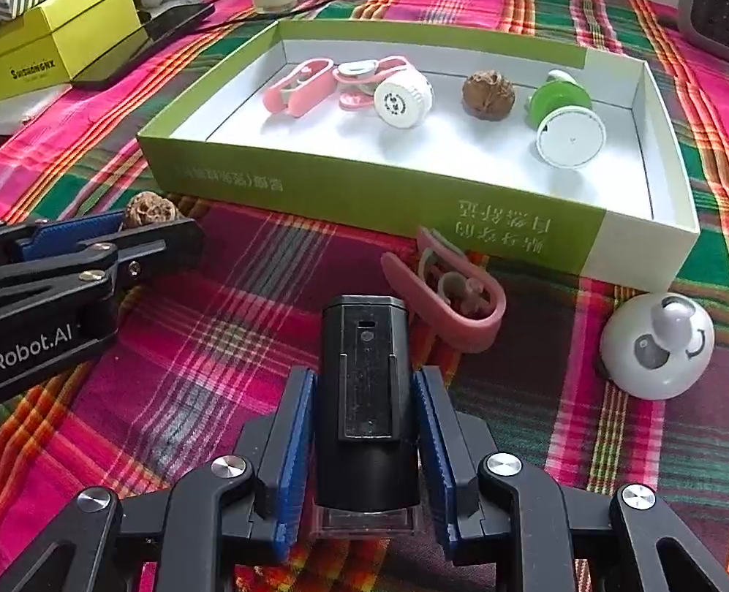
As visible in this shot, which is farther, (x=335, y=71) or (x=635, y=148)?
(x=335, y=71)

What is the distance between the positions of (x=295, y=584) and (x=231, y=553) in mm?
56

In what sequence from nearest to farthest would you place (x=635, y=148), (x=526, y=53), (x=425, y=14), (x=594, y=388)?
(x=594, y=388) < (x=635, y=148) < (x=526, y=53) < (x=425, y=14)

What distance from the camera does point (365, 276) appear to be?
0.563 ft

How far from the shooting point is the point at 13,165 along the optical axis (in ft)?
0.894

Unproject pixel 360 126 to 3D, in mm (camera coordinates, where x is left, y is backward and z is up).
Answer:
(2, -230, 91)

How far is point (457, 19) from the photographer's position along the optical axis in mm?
317

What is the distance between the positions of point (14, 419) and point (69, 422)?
0.035 meters

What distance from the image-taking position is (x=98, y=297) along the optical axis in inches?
3.62

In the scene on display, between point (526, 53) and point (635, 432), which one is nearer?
point (635, 432)

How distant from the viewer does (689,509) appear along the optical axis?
0.103 meters

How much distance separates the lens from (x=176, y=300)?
0.174m

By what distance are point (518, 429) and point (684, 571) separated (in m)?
0.081

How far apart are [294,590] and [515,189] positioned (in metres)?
0.141

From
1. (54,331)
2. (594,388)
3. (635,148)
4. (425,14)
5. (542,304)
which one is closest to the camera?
(54,331)

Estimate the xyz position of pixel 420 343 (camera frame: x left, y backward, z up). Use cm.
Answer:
(-1.9, -15.3, -1.6)

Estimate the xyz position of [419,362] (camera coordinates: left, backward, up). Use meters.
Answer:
(-0.018, -0.149, -0.022)

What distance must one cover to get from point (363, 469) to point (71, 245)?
134mm

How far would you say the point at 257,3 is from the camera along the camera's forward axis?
374mm

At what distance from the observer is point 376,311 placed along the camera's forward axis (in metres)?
0.123

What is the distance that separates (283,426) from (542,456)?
0.081 m

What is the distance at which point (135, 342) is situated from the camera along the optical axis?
16.3cm

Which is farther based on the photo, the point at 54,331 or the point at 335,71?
the point at 335,71
